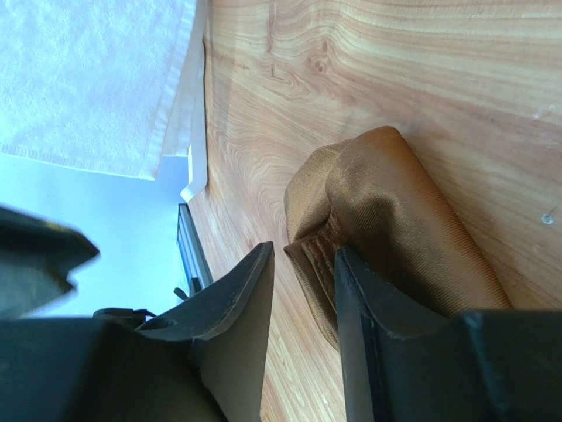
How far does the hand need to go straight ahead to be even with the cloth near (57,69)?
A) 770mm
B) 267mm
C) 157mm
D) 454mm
B
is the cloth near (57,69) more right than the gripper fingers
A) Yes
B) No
B
